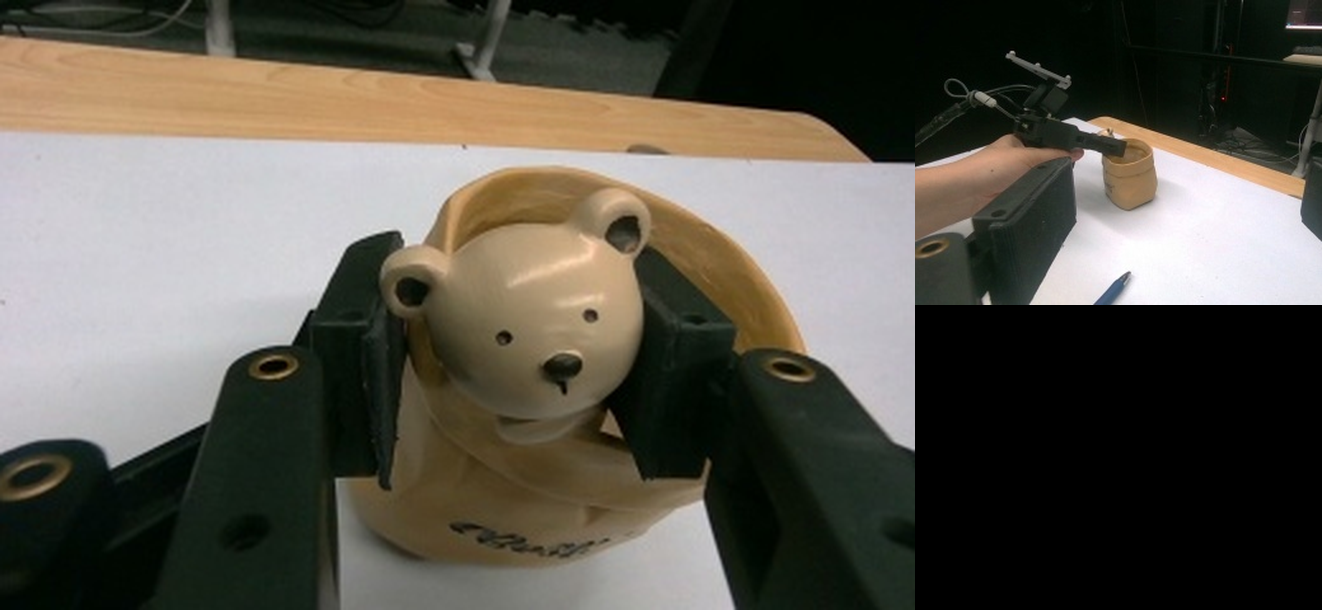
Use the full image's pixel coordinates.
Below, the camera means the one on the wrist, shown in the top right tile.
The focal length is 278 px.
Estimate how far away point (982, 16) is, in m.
0.94
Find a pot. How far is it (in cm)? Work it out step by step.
Pixel: (1128, 173)
Endpoints: (1125, 138), (1133, 208)
Size in pixels = sqrt((1133 - 1125)^2 + (208 - 138)^2) = 70 px
Physical size: about 9.7 cm
Distance = focal length * physical size / size in pixels = 278 * 9.7 / 70 = 38.5 cm
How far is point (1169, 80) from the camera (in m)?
1.55
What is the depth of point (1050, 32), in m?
1.18
